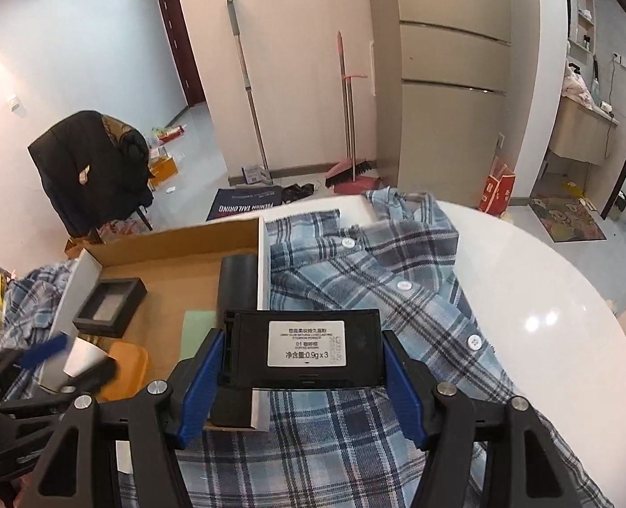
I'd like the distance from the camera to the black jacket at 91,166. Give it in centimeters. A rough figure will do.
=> Roughly 95 centimeters from the viewpoint.
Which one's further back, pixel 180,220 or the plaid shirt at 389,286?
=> The farther one is pixel 180,220.
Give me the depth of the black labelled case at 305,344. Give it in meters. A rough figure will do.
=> Around 0.10 meters.
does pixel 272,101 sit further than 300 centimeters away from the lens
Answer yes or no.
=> No
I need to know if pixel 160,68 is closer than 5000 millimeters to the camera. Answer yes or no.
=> Yes
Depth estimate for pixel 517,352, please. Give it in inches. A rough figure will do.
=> The depth is 7 inches.
